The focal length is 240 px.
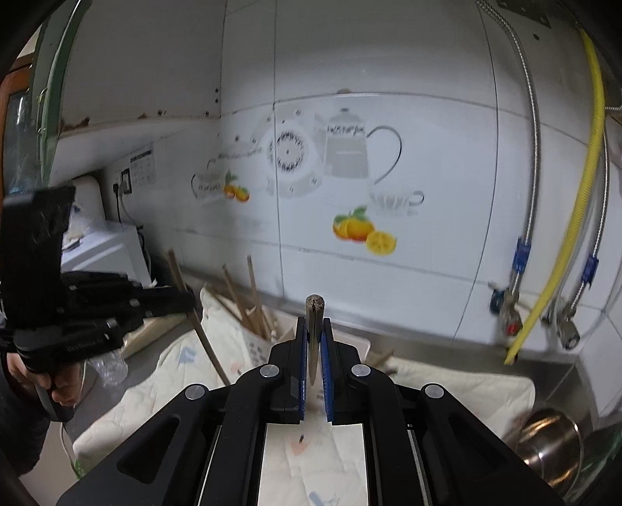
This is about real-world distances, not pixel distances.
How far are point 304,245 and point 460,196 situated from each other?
0.256 m

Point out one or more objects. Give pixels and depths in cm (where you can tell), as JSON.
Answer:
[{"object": "yellow hose", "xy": [583, 194]}, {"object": "steel pot", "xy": [552, 440]}, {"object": "white appliance", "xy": [105, 249], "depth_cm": 43.8}, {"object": "pale patterned cloth", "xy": [447, 385]}]

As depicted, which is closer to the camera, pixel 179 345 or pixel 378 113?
pixel 378 113

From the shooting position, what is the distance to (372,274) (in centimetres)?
36.7

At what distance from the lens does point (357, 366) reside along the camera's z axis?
0.271 ft

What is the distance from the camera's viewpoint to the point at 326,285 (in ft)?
1.361

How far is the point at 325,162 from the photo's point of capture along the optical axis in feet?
1.071

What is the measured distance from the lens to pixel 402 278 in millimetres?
346

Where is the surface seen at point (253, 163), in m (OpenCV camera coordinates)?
(-0.098, -0.173, 0.378)

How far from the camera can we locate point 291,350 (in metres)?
0.092

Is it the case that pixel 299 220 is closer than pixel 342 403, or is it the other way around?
pixel 342 403

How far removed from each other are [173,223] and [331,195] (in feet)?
1.460

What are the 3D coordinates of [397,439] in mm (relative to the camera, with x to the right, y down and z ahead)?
(23, 47, 48)

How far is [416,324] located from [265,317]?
25.4 centimetres

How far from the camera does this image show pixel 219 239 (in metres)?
0.491

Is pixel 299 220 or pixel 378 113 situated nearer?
pixel 378 113

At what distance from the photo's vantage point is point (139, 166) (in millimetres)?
542

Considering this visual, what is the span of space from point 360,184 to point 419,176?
85 millimetres
